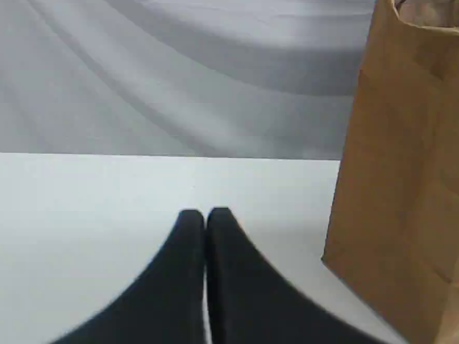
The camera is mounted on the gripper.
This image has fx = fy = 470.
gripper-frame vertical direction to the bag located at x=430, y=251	down
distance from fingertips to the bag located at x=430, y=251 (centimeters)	29.2
